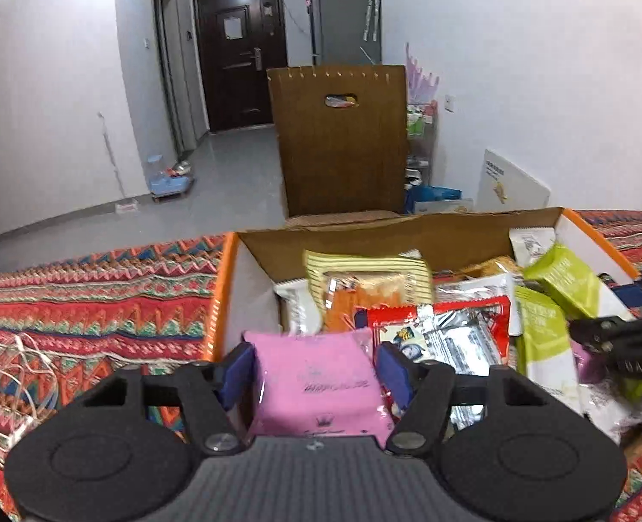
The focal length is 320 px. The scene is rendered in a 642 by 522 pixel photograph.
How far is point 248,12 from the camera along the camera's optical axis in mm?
3150

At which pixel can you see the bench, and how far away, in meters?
(84, 293), 0.291 meters

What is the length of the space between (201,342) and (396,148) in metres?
0.82

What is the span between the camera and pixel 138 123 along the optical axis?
2.04 m

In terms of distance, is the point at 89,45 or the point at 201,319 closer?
the point at 201,319

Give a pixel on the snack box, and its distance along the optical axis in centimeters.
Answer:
(229, 285), 19.2 centimeters

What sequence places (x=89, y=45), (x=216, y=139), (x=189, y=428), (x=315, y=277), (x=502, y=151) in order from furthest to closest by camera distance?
(x=216, y=139) → (x=89, y=45) → (x=502, y=151) → (x=315, y=277) → (x=189, y=428)

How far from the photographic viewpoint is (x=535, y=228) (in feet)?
0.88

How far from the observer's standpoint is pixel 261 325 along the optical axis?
0.694 feet

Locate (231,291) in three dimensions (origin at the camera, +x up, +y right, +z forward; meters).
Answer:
(-0.018, -0.055, 0.190)

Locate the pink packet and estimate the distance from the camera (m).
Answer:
[319,387], 0.125 m

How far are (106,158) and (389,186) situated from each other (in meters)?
2.25

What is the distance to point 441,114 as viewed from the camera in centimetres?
154.3

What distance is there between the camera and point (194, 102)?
11.443 feet

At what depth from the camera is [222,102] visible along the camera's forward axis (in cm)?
382.7

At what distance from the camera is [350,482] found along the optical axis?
0.05 metres

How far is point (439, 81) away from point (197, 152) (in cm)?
276.3

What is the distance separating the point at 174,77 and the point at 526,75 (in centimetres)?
335.6

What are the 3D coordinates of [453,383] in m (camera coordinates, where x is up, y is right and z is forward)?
(-0.037, 0.040, 0.087)
